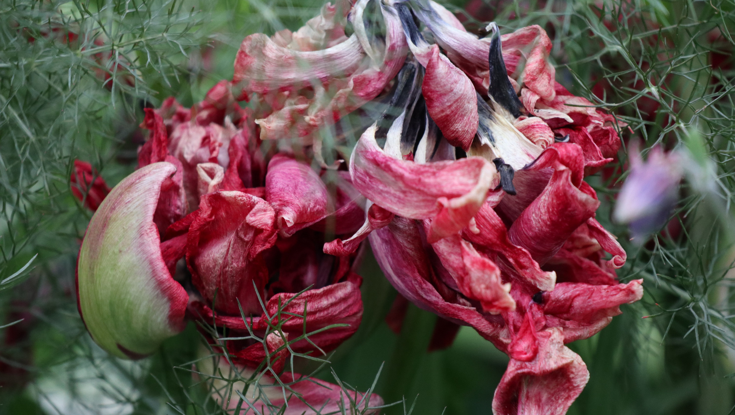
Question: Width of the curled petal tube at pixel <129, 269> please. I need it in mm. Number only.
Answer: 26

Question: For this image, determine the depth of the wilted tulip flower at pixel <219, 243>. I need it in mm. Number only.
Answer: 241

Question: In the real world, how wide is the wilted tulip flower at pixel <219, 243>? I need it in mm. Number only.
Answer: 91

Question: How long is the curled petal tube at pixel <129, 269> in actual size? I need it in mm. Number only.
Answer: 52

